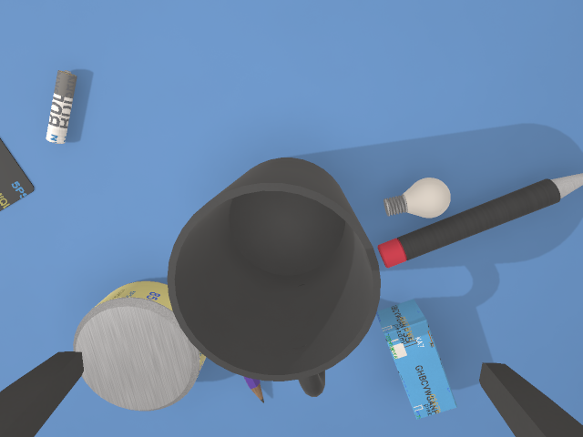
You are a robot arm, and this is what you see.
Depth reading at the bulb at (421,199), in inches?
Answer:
9.0
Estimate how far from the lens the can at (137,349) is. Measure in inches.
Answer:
9.7
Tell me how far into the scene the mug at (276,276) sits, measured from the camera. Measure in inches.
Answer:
10.2
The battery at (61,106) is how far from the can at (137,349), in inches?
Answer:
6.3
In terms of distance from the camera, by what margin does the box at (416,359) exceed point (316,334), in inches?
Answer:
2.5
